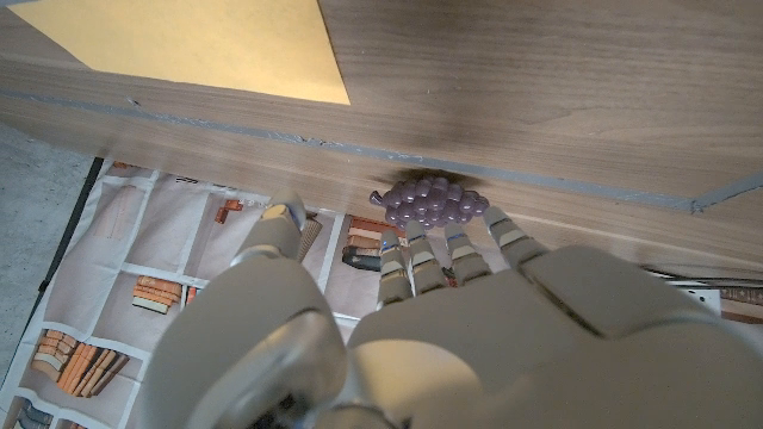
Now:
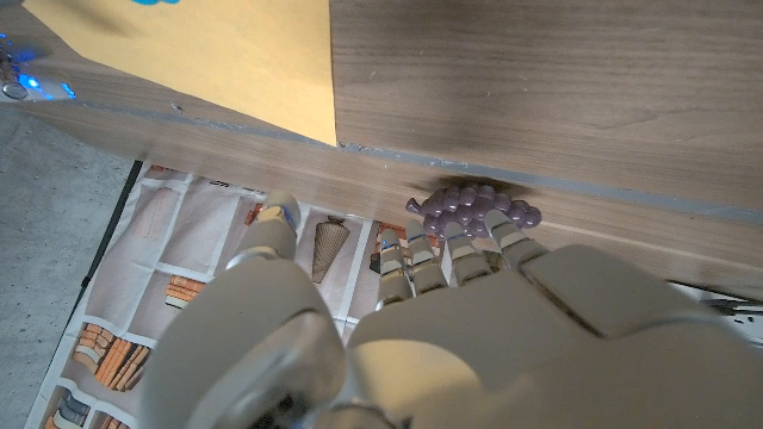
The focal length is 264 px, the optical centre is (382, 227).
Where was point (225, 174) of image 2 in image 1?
[193, 170]
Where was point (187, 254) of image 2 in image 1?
[154, 253]
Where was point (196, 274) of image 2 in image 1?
[165, 274]
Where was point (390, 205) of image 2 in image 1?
[357, 198]
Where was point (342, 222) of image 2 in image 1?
[315, 216]
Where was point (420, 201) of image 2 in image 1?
[382, 194]
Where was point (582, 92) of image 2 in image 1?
[506, 91]
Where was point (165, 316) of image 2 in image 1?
[133, 318]
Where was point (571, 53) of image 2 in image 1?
[491, 56]
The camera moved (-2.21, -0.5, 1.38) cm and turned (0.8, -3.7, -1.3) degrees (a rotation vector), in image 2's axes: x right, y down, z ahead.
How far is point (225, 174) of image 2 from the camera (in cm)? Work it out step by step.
Match in image 1: (193, 170)
Lens distortion: small
With the camera's turn undone = (193, 170) rotated by (-0.8, 3.7, 1.3) degrees = (219, 172)
Parallax in x = 219 - 225 = -6 px, too small to triangulate
Estimated depth: about 56.8 cm
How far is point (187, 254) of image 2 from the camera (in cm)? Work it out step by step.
Match in image 1: (154, 253)
Lens distortion: small
With the camera's turn undone = (154, 253) rotated by (-0.8, 3.7, 1.3) degrees = (181, 251)
Parallax in x = 181 - 187 = -6 px, too small to triangulate
Estimated depth: about 61.4 cm
